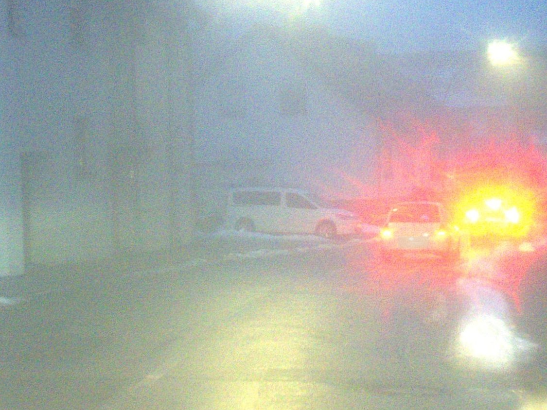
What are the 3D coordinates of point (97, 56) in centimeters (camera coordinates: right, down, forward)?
(-361, -304, 3420)

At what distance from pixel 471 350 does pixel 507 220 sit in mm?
38590

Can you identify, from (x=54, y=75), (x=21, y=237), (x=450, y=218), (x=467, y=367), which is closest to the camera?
(x=467, y=367)

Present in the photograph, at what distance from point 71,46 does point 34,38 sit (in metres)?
2.61

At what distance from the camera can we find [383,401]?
490 inches

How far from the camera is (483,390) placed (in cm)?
1344

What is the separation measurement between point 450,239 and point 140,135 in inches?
296

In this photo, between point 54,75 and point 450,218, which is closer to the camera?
point 54,75

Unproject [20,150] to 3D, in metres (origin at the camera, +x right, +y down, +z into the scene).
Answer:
(-4.32, -0.92, 28.44)

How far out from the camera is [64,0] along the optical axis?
104 feet

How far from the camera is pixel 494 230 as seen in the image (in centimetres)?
5323

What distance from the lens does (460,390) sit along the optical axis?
43.9 ft

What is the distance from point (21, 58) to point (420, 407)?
17.8m

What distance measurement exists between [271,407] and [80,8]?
22.3 metres

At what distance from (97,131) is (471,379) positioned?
72.4ft

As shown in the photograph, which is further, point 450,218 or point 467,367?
point 450,218

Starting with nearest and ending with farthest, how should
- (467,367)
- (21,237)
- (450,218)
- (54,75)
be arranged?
(467,367) < (21,237) < (54,75) < (450,218)

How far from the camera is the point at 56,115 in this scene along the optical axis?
101ft

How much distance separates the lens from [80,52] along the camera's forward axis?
32797 mm

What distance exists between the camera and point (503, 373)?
14.3 m

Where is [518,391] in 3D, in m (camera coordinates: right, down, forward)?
(1.95, 1.48, 13.28)

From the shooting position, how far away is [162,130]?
4062cm

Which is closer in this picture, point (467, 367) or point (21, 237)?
point (467, 367)
